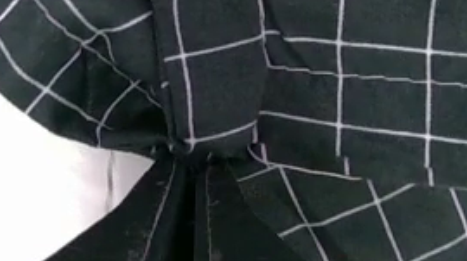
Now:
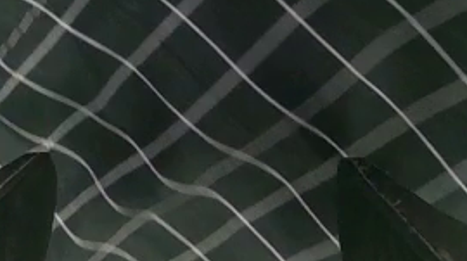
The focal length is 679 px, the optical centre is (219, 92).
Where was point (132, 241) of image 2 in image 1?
out of view
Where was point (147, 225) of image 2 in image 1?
out of view
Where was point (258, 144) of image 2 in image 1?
out of view
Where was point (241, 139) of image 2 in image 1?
out of view
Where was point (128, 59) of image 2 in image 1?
out of view
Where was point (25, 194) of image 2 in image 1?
on the gripper
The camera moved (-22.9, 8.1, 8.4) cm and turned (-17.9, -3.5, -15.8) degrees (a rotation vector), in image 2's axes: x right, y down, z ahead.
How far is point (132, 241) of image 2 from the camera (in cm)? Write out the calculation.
Same point in image 1: out of view, so can't triangulate
Estimated depth ≈ 17.3 cm
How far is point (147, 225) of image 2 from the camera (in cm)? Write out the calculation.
Same point in image 1: out of view, so can't triangulate
Estimated depth ≈ 16.9 cm
